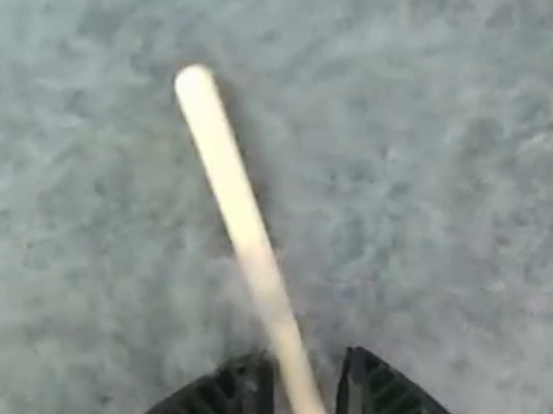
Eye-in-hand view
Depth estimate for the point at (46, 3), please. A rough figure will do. 0.11 metres
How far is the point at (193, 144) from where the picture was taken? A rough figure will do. 0.12 metres
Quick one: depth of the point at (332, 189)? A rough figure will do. 0.13 metres
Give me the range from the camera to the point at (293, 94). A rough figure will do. 0.12 metres
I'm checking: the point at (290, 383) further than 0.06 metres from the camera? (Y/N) Y
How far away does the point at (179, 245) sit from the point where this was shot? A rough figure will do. 0.13 metres
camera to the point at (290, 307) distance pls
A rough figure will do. 0.13 metres
